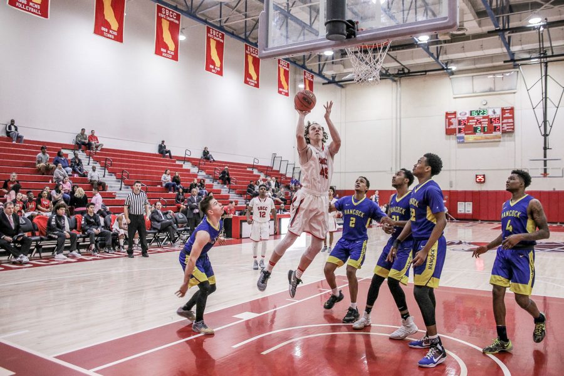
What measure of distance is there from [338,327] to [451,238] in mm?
12180

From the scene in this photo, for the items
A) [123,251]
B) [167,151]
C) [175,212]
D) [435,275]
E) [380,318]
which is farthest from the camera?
[167,151]

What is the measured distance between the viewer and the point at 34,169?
1359 cm

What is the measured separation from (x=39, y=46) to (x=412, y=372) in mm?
16867

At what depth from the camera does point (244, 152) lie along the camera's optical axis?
24.2 meters

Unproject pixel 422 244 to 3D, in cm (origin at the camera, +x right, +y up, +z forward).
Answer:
(133, -53, 411)

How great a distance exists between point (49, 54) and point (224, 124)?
906 cm

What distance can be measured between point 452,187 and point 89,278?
73.9ft

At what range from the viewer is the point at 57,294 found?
252 inches

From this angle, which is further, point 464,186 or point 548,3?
point 464,186

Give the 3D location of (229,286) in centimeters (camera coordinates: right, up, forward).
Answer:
(-87, -163, 720)

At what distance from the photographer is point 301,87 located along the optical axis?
25.2 metres

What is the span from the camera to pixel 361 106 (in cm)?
2822

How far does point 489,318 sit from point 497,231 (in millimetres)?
14913

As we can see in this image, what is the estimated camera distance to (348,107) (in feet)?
94.1

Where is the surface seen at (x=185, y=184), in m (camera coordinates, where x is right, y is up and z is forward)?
(-4.06, 0.13, 18.22)

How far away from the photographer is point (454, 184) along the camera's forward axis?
25.6 meters

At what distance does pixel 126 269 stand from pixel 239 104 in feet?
53.2

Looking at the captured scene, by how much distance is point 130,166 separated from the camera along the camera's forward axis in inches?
678

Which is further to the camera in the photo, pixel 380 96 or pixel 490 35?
pixel 380 96

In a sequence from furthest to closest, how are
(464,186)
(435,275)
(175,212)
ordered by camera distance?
(464,186), (175,212), (435,275)

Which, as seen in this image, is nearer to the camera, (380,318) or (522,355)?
(522,355)

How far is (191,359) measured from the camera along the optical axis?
12.5ft
